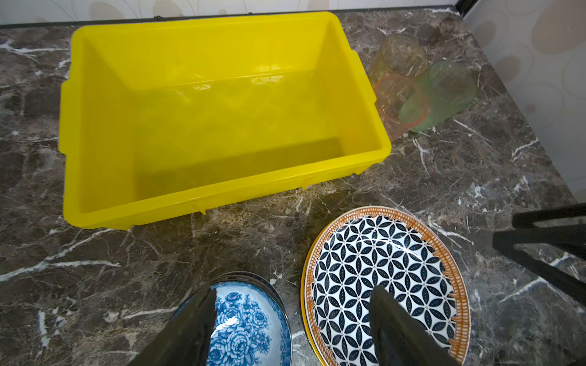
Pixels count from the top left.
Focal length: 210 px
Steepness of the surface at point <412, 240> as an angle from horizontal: 45°
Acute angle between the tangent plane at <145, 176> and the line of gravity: 89°
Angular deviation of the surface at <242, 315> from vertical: 75°
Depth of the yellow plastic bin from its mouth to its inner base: 9.0 cm
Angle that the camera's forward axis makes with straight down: 20°
